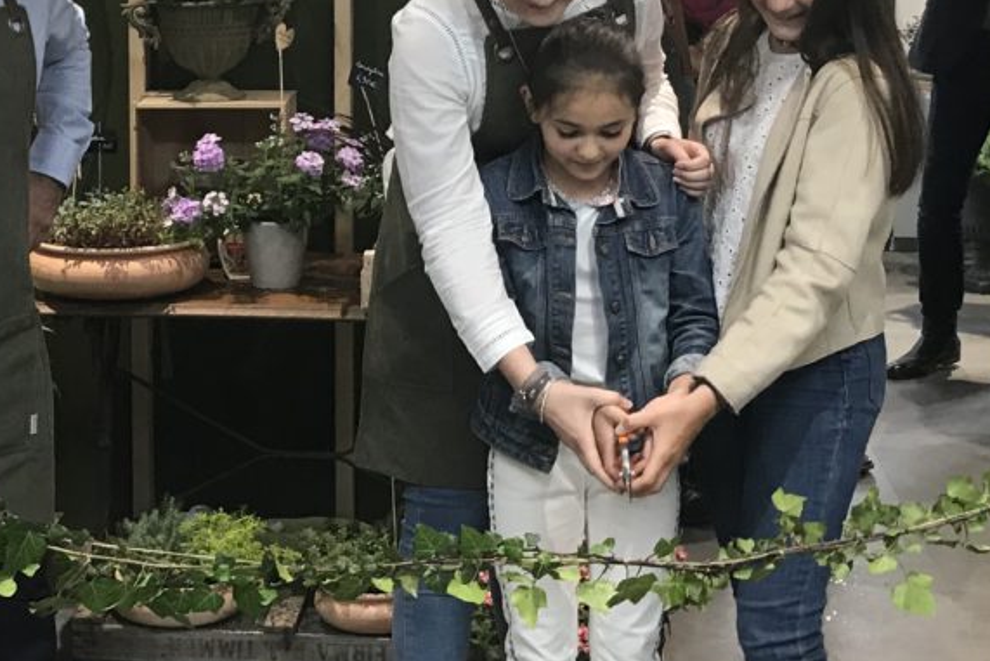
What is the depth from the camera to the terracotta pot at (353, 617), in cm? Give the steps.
Edge pixels: (313, 609), (393, 610)
True size across the line of sight ≈ 14.7 cm
Apparent size = √((393 - 313)² + (610 - 609)²) = 80 px
Focal length ≈ 2190 px
Depth = focal length · true size / apparent size = 2190 · 14.7 / 80 = 402.4 cm
